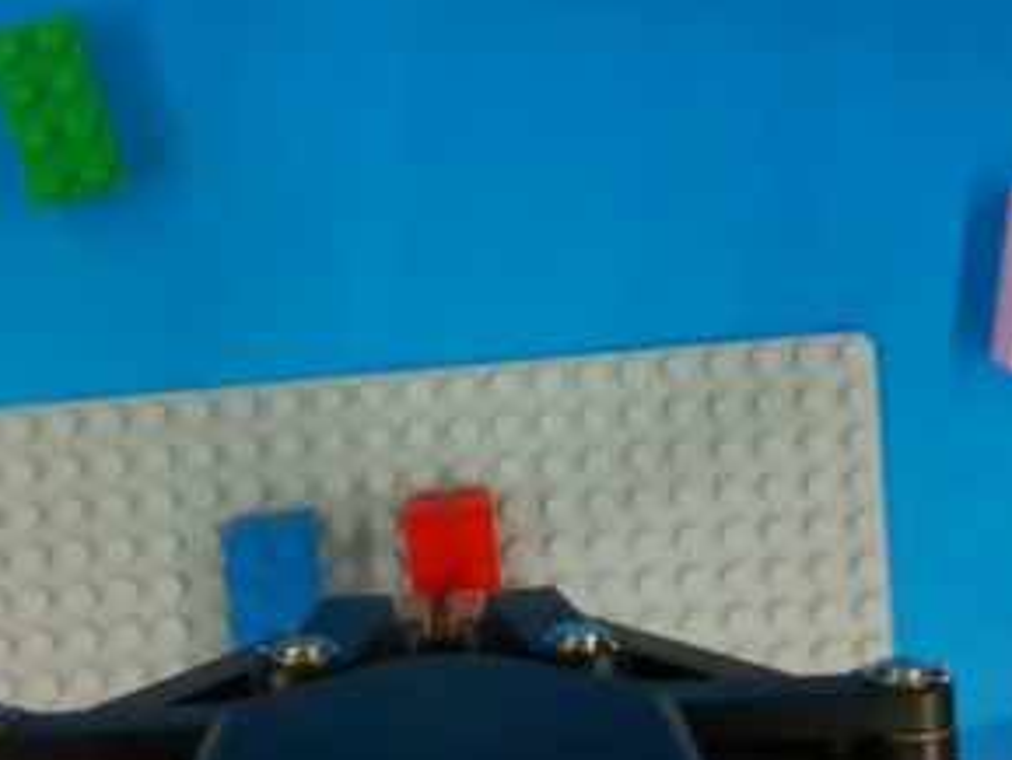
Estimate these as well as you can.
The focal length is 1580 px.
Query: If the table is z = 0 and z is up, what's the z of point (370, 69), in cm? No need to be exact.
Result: 0 cm.
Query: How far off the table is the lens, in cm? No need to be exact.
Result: 28 cm.
